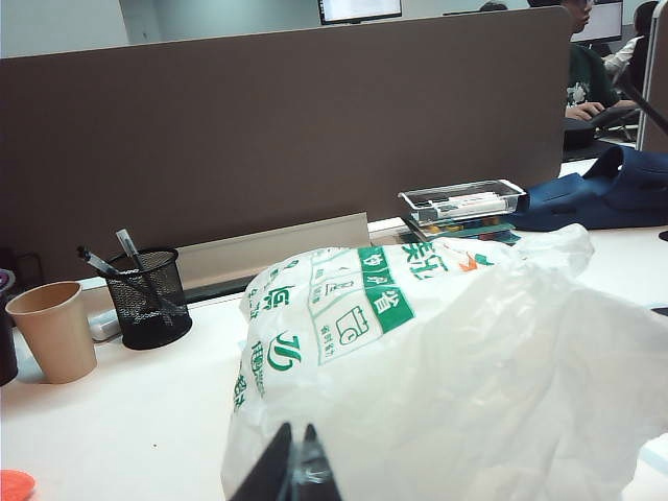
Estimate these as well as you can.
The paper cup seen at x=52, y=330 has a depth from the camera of 49.0 centimeters.
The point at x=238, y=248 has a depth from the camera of 75.8 centimeters.
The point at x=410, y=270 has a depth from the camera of 34.8 centimeters.
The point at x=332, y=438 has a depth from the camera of 25.2 centimeters.
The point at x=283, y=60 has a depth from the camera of 71.1 centimeters.
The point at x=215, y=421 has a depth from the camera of 43.4 centimeters.
